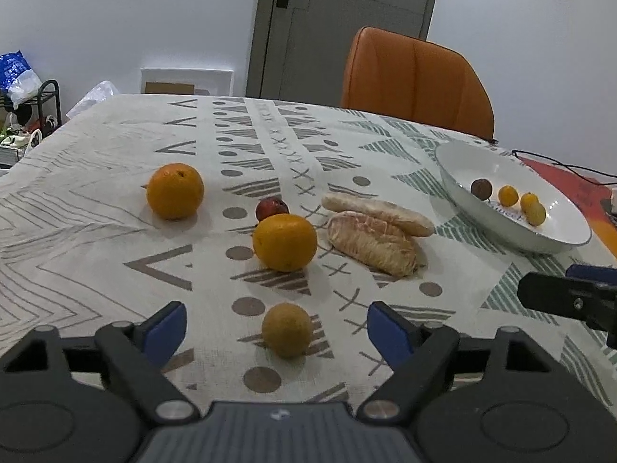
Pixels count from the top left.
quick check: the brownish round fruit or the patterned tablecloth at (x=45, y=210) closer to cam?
the brownish round fruit
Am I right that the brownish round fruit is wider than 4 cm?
no
